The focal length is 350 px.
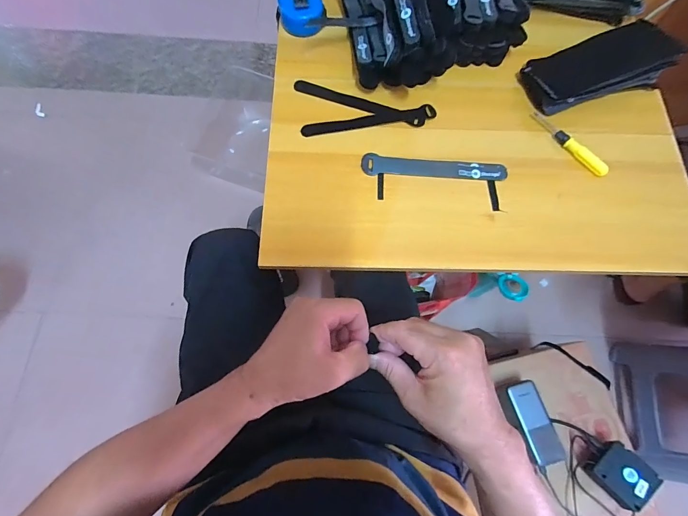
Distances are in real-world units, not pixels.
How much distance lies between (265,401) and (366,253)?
9.17 inches

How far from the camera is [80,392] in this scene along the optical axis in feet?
2.92

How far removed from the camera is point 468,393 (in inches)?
10.93

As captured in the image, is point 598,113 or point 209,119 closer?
point 598,113

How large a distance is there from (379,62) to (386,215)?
217mm

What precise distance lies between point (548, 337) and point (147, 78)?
1.41 meters

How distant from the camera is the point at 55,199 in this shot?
37.74 inches

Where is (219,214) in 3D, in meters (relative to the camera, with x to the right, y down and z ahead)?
(-0.370, -0.129, 1.042)

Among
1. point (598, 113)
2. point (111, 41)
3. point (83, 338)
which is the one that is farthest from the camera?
point (111, 41)

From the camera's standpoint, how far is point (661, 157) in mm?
490

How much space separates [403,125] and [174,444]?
46.8 cm

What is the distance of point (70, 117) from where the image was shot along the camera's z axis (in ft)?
3.52

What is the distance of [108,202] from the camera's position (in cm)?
100.5

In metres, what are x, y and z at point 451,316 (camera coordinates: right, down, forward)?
(0.309, 0.166, 1.003)

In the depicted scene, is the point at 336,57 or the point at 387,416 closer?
the point at 387,416

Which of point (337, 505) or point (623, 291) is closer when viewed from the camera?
point (337, 505)

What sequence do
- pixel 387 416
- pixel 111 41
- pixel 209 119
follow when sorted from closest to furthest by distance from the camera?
pixel 387 416 → pixel 209 119 → pixel 111 41

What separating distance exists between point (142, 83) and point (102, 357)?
832 millimetres

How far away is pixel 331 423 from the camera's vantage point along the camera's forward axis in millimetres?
441

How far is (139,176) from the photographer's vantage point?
1040mm

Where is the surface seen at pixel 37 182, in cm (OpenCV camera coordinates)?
(-85.0, -21.1, 97.3)

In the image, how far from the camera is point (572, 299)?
91.7 centimetres

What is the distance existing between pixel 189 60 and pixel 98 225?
2.129 ft
